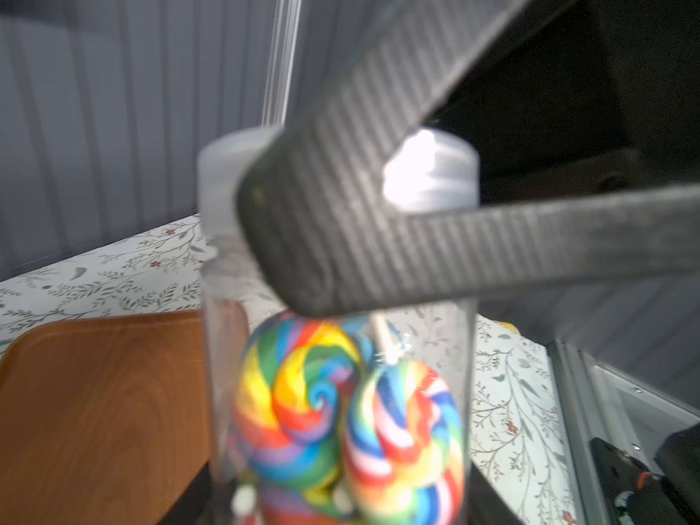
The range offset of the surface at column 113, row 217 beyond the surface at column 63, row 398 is 18.4cm.
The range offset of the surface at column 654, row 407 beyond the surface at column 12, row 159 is 21.1cm.
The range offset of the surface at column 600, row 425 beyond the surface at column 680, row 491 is 16.0cm.
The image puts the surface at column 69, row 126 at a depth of 35.5cm.
